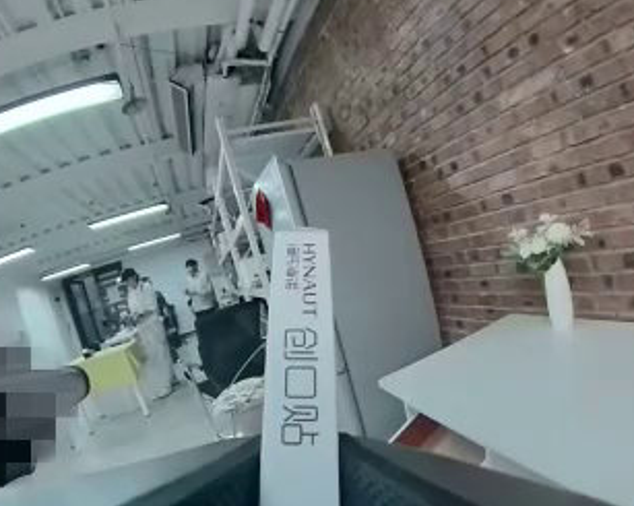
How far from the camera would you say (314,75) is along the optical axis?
1.929 meters

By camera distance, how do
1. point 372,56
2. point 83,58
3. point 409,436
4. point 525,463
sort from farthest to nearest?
point 83,58
point 372,56
point 409,436
point 525,463

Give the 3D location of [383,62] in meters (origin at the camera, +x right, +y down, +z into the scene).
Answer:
(0.308, -0.884, 1.349)

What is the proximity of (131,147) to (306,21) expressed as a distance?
2.525 metres

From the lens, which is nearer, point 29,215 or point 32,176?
point 32,176

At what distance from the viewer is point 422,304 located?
4.353ft

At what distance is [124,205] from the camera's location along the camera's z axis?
4302mm

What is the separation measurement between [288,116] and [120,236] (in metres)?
3.348

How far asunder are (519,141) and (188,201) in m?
4.255

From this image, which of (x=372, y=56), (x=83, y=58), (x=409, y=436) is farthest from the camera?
(x=83, y=58)

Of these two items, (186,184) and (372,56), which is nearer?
(372,56)

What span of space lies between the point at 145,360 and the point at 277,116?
3.150 meters

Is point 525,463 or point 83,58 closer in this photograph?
point 525,463

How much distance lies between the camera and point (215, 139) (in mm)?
3093

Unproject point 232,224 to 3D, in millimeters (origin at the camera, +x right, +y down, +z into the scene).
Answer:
(-690, -244, 2507)

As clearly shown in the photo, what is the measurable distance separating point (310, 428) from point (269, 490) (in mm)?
22

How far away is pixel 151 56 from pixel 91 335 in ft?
12.586

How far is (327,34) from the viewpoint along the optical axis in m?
1.662

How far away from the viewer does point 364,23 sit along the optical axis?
136.4cm

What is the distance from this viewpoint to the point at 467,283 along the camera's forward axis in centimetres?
123.5

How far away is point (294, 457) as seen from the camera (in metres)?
0.078

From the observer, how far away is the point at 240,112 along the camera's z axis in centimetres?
271.1

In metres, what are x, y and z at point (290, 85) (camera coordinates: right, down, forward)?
(-0.197, -1.301, 2.305)
